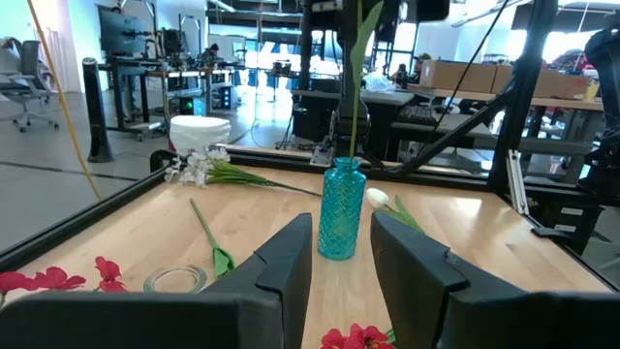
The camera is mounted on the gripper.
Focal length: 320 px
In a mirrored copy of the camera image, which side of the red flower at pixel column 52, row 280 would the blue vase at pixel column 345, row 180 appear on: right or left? Left
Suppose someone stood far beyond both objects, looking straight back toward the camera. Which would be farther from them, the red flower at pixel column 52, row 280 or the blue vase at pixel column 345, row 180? The red flower
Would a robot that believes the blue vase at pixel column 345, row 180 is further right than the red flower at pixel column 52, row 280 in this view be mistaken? No
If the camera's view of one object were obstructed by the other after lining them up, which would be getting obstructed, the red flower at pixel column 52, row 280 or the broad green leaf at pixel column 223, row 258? The broad green leaf
